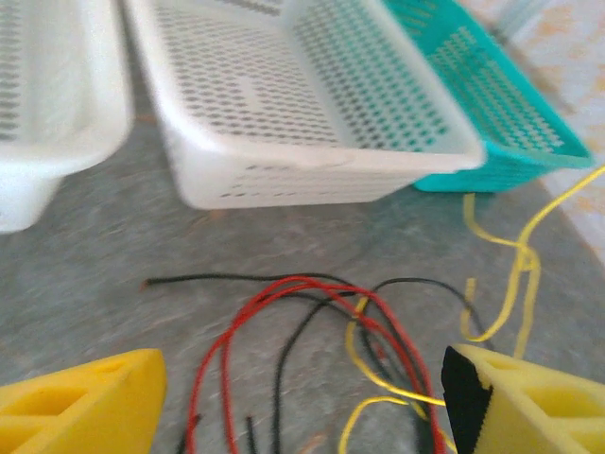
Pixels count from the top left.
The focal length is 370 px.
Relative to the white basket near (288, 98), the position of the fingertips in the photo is lower.
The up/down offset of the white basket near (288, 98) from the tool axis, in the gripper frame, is 23 mm up.
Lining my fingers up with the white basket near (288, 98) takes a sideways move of 16 mm to the left.
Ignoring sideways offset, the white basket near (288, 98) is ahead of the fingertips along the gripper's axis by 351 mm.
